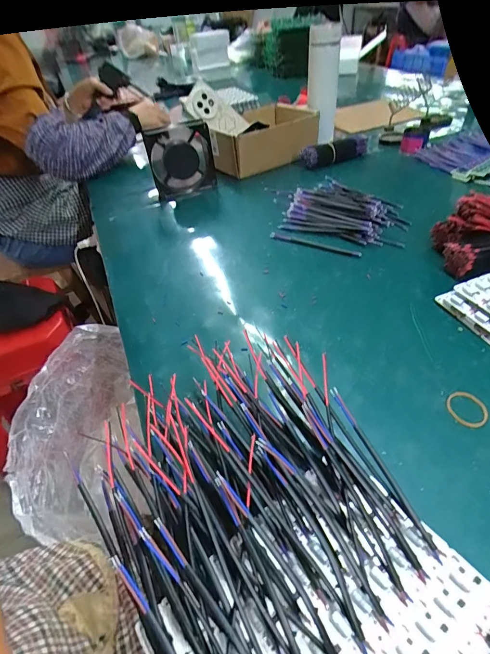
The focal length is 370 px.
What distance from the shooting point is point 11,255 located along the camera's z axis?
1068mm

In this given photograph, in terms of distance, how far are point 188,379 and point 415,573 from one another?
0.814 ft

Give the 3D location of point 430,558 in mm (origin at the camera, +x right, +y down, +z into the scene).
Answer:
(130, 162, 259)

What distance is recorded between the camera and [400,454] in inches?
12.51

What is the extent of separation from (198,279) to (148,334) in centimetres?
12.3

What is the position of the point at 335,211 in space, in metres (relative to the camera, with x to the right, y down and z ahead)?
(0.148, -0.189, 0.607)

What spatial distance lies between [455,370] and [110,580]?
385 mm

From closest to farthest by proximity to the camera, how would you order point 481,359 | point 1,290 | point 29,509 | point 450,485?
point 450,485, point 481,359, point 29,509, point 1,290

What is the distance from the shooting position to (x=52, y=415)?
0.624 metres

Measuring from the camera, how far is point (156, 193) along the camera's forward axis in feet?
2.514

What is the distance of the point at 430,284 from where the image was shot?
1.581 ft

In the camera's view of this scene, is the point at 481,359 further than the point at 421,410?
Yes

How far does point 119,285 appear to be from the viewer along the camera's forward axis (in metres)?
0.546

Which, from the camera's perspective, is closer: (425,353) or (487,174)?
(425,353)

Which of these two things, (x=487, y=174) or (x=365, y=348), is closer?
(x=365, y=348)

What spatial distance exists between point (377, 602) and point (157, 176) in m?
0.779

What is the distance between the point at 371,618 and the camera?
23.7 centimetres

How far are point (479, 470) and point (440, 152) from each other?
694 mm

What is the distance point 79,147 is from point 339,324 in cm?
72.5

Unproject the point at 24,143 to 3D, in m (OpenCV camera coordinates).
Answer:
(-0.482, -0.401, 0.807)

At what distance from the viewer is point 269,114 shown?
928 millimetres

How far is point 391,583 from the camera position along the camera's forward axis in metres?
0.249

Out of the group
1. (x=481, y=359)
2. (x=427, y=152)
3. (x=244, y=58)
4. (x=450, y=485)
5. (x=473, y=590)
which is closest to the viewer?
(x=473, y=590)
